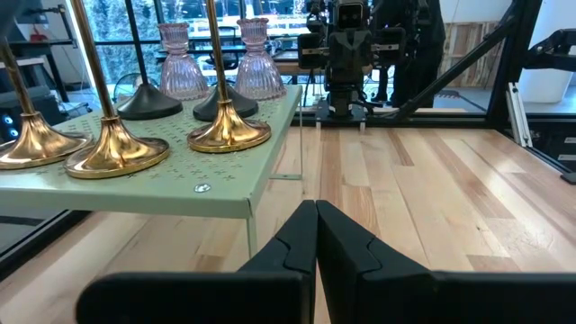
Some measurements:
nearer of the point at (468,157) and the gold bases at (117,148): The gold bases at (117,148)
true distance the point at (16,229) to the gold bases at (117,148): 32.2 cm
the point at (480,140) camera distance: 63.8 cm
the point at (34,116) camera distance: 21.5 cm
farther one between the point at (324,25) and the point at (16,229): The point at (324,25)
